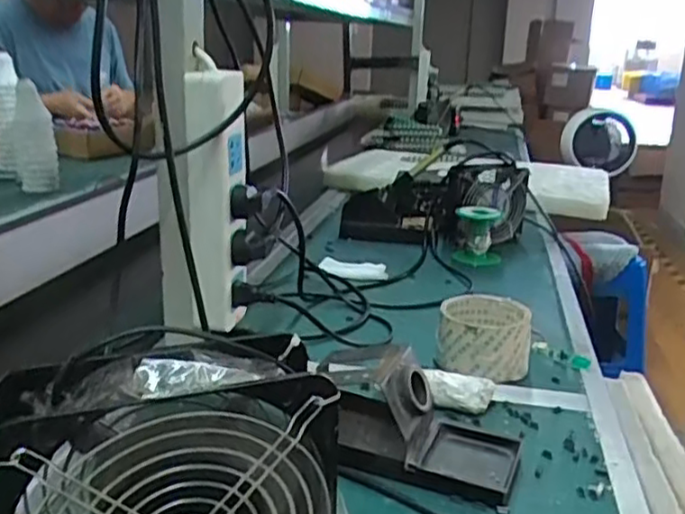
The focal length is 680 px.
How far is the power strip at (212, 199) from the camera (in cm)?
59.5
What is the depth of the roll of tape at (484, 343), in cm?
64.6
